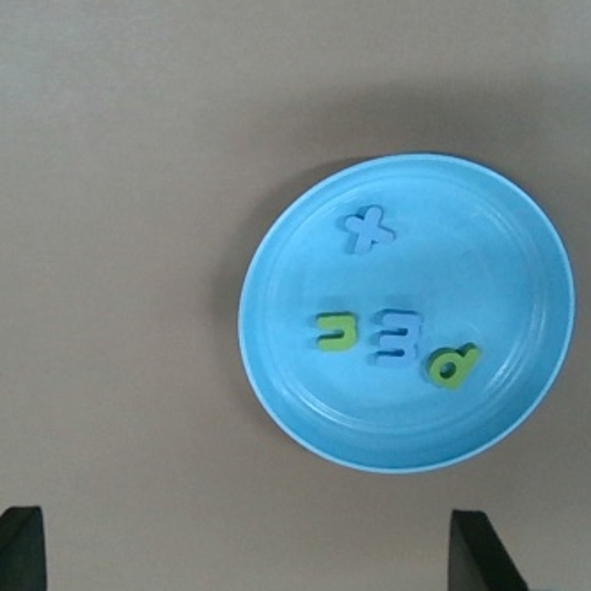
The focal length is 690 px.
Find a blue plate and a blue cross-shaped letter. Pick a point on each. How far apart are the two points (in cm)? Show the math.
Blue plate: at (409, 299), depth ≈ 42.7 cm
Blue cross-shaped letter: at (368, 233), depth ≈ 40.9 cm
Gap in the image plane ≈ 4.8 cm
Depth gap = 42.7 - 40.9 = 1.8 cm
Straight-line distance = sqrt(gap in the image plane^2 + depth gap^2) = sqrt(4.8^2 + 1.8^2) = 5.1 cm
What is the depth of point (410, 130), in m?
0.402
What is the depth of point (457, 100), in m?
0.398
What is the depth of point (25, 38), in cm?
37.6
